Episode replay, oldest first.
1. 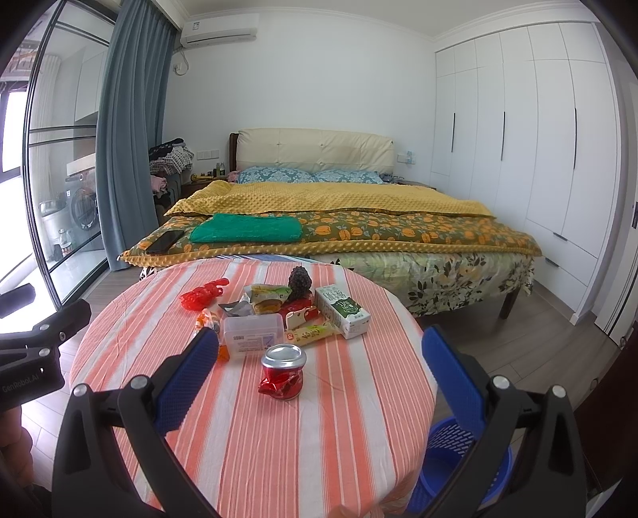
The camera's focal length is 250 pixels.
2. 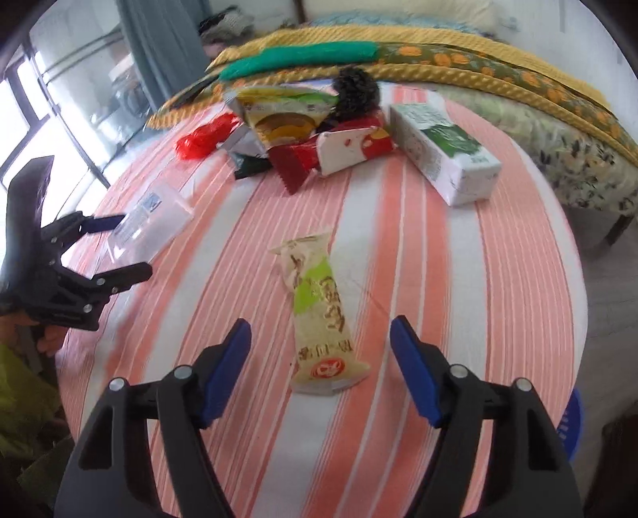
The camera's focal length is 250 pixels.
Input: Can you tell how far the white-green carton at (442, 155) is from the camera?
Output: 14.9 cm
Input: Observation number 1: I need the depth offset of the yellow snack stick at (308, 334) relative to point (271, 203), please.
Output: -68.7 cm
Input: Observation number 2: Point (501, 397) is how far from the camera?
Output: 6.0 cm
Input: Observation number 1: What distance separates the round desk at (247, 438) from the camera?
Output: 22.8 cm
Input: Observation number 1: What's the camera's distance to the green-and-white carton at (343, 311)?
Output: 41.1 cm
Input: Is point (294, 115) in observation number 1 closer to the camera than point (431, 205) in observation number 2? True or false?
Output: false
